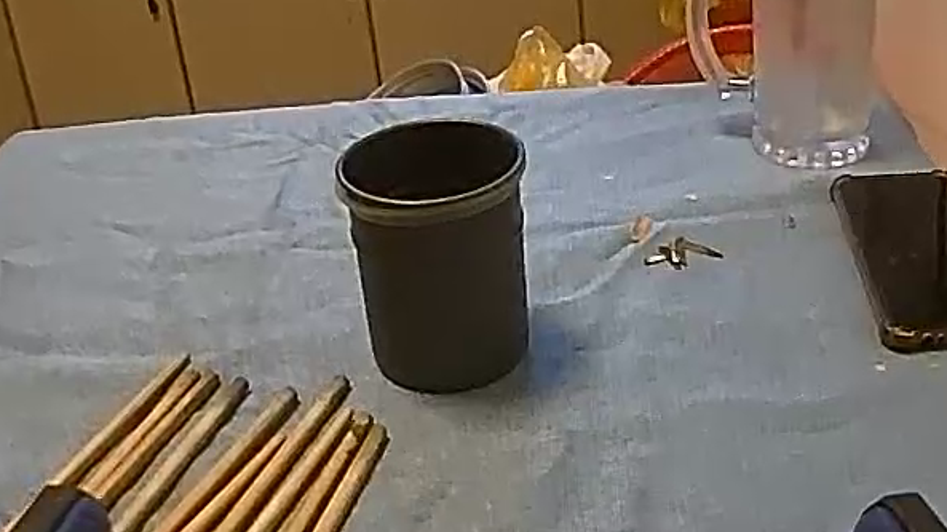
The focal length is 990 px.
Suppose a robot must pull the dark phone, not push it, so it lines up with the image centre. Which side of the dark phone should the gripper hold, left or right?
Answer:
Left
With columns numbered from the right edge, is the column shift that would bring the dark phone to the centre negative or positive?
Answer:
Positive
